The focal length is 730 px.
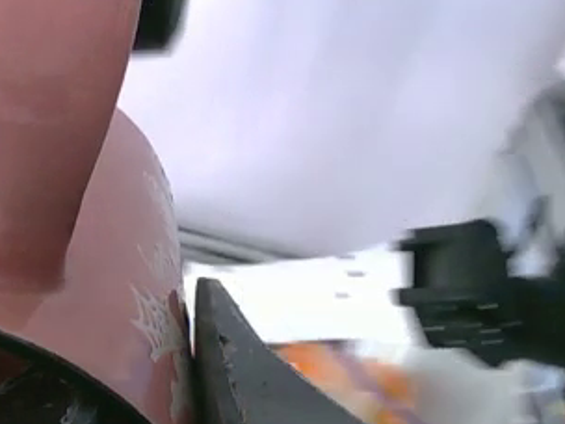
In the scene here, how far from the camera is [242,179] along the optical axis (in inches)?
34.85

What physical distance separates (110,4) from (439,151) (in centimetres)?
77.6

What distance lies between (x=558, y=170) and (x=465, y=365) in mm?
234

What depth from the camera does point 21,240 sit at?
0.093 metres

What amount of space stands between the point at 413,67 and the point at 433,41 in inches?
1.34

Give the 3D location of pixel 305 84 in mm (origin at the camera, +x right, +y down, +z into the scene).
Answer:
(24, -140, 805)

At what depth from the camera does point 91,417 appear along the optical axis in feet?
0.261

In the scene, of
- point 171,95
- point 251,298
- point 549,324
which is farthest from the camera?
point 171,95

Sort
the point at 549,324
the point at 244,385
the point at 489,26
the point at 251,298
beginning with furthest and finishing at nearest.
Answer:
the point at 489,26 → the point at 251,298 → the point at 549,324 → the point at 244,385

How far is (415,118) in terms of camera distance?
2.701ft

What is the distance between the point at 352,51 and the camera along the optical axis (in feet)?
2.558

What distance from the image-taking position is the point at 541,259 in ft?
2.289

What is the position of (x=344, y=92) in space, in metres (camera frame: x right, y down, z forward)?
(0.066, -0.131, 0.809)

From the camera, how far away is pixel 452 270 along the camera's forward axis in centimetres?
51.5

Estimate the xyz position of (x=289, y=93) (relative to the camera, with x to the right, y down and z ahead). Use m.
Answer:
(0.006, -0.131, 0.814)

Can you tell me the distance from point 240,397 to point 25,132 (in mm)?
43

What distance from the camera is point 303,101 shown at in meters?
0.818

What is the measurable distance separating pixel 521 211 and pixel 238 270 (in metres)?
0.323

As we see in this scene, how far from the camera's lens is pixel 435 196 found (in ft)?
2.894

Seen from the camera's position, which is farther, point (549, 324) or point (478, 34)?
point (478, 34)

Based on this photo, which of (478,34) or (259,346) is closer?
(259,346)

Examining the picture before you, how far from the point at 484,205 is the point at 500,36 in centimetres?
20.3

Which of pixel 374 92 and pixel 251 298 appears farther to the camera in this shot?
pixel 374 92
